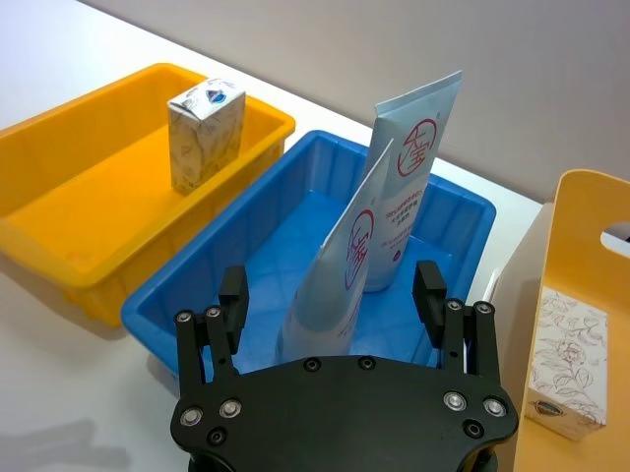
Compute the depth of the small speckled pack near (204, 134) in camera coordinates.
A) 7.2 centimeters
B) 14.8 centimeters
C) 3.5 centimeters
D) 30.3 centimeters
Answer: D) 30.3 centimeters
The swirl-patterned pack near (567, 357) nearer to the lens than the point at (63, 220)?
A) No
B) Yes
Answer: B) Yes
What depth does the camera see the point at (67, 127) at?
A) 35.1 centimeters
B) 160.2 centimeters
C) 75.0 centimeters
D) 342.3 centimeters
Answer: A) 35.1 centimeters
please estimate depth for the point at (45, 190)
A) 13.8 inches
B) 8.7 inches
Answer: A) 13.8 inches
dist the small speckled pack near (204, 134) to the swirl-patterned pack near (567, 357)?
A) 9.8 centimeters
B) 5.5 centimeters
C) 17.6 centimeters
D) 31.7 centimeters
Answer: D) 31.7 centimeters
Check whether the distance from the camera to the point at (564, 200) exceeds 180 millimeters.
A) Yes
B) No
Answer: A) Yes
